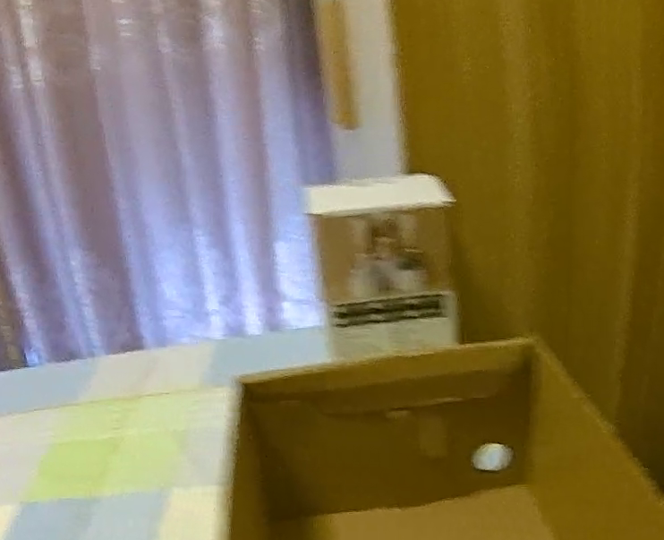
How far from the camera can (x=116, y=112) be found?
4.961 feet

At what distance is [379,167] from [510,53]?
260mm

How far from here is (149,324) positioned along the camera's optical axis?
170.8cm

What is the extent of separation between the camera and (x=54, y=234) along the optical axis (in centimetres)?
156.2

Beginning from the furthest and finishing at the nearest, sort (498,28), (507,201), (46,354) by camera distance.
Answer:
(46,354) → (507,201) → (498,28)

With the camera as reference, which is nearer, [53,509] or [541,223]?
[53,509]

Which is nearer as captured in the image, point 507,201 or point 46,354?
point 507,201

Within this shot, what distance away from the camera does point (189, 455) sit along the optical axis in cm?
58.3

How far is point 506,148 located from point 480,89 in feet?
0.248

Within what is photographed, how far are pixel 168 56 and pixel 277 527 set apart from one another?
1.263 metres

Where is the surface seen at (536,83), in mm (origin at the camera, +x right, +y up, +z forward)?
(234, 225, 740)

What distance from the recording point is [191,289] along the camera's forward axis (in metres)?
1.676

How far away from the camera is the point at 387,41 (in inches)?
28.59

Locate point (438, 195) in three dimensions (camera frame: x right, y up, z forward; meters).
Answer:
(0.100, 0.072, 0.630)

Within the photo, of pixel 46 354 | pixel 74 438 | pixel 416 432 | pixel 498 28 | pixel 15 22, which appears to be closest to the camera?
pixel 416 432

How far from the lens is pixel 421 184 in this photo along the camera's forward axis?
2.179ft

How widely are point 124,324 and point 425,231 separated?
1246 millimetres

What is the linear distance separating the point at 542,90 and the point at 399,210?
0.913ft

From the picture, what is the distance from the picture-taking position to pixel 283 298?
170.2cm

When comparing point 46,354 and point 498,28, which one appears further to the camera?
point 46,354

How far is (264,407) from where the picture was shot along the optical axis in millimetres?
448

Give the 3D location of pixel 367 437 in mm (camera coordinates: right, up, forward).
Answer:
(25, -117, 464)

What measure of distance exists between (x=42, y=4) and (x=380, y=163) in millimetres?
1003
